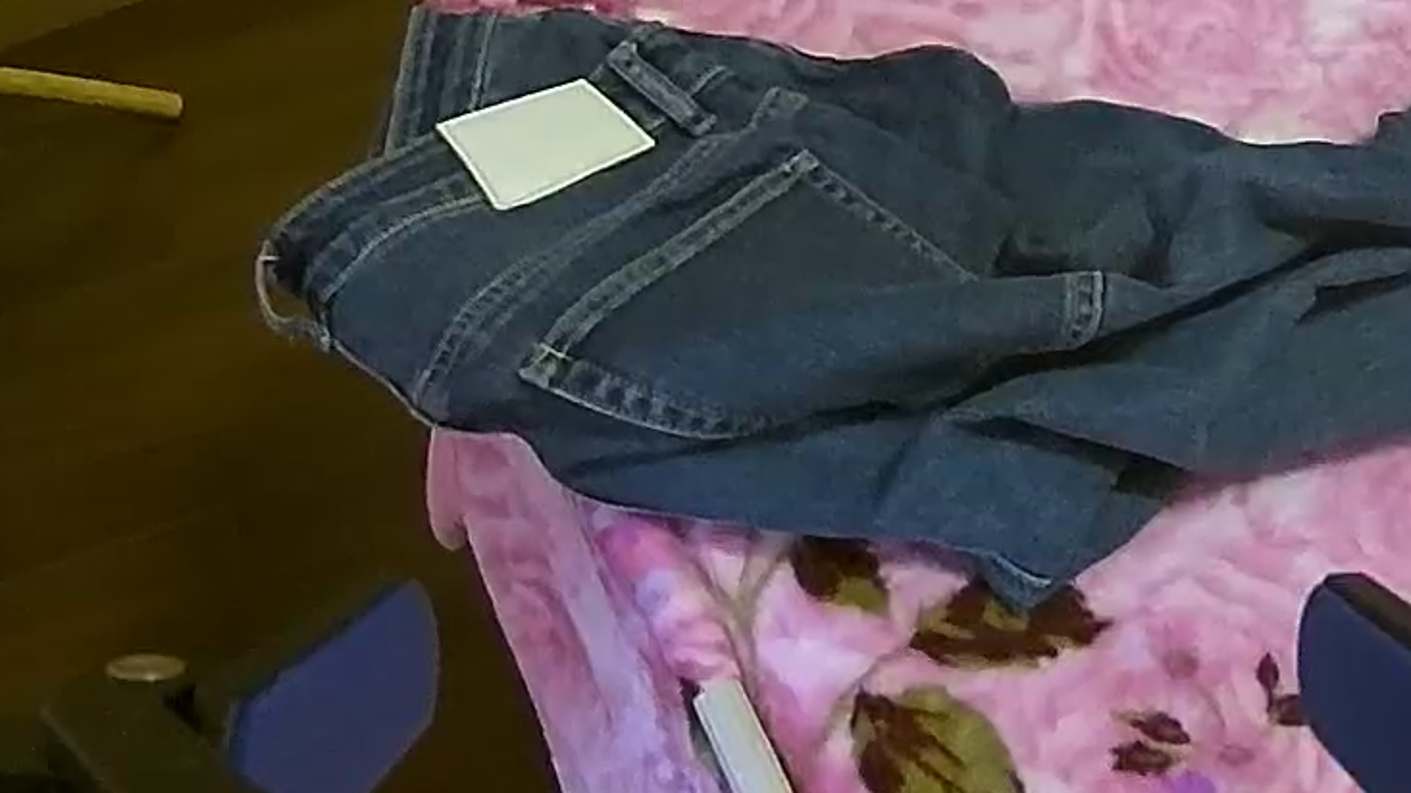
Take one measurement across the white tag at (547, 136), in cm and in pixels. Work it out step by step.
Actual span: about 7.3 cm
Endpoints: (465, 172), (619, 106)
Span in pixels = sqrt((619 - 465)^2 + (172 - 106)^2) = 168 px
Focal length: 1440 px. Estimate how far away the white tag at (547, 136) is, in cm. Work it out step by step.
Distance from the camera = focal length * actual span / span in pixels = 1440 * 7.3 / 168 = 62.6 cm
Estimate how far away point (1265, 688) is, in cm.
48.4
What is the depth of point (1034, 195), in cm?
58.8
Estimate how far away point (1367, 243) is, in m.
0.586
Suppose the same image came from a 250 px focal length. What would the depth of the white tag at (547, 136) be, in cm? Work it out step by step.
Distance from the camera = focal length * actual span / span in pixels = 250 * 7.3 / 168 = 10.9 cm
